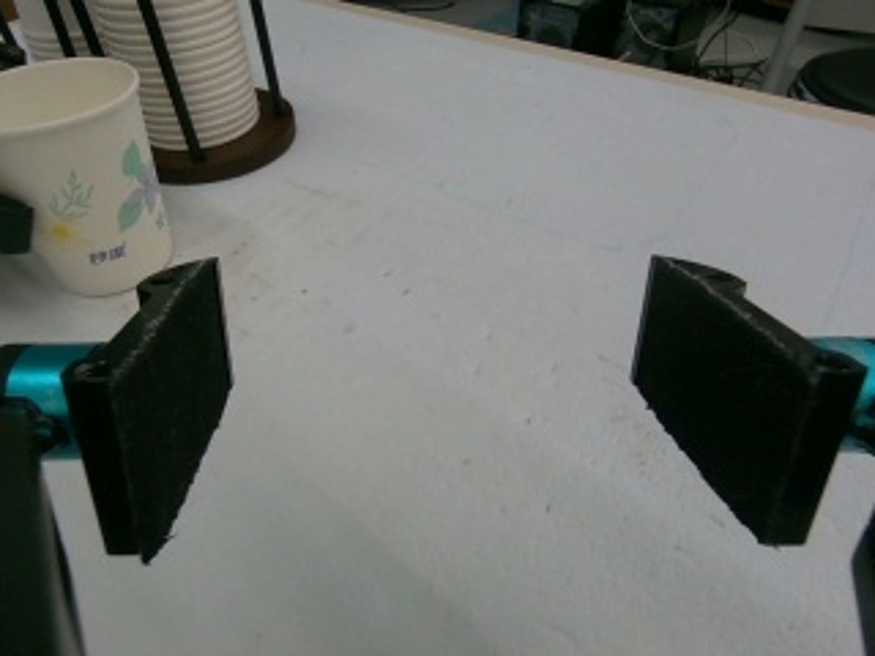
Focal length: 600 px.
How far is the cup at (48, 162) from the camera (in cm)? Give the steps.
Physical span ~ 9.4 cm
Edge pixels: (28, 68), (75, 289)
Span in pixels = sqrt((75 - 28)**2 + (289 - 68)**2) = 226 px
Distance from the camera = focal length * physical span / span in pixels = 600 * 9.4 / 226 = 25.0 cm
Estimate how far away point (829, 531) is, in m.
0.174
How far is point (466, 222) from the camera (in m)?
0.293
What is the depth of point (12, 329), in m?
0.249
